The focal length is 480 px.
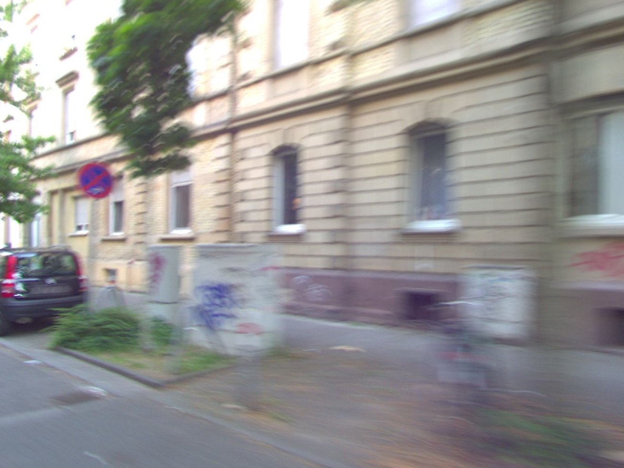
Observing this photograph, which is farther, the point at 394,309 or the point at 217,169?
the point at 217,169

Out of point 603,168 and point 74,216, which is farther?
point 74,216

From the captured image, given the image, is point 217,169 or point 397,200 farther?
point 217,169

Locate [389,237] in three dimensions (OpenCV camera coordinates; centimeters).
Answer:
(142, 7, 874)

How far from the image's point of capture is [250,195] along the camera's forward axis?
11.1m

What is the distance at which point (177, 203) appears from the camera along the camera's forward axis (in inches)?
534

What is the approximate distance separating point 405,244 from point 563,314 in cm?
276

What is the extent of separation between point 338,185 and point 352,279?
5.86ft

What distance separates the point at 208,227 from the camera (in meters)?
12.1

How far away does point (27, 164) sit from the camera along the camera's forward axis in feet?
56.8

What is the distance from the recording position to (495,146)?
7456 millimetres

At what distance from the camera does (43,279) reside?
28.1 feet

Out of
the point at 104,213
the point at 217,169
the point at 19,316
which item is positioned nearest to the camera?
the point at 19,316

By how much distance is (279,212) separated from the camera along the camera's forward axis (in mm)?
10762

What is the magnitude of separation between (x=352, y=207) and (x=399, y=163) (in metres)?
1.27

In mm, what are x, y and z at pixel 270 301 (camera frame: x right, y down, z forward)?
(-579, 914, 6690)

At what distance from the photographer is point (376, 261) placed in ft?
29.2

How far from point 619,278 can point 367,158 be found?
4.55m

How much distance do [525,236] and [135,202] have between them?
1128 centimetres

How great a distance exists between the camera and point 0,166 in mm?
14572

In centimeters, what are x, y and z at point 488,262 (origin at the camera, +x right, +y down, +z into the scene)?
(261, 41, 706)

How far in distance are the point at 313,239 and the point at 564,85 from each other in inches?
263

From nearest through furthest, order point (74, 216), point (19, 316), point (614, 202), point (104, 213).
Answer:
point (614, 202)
point (19, 316)
point (104, 213)
point (74, 216)
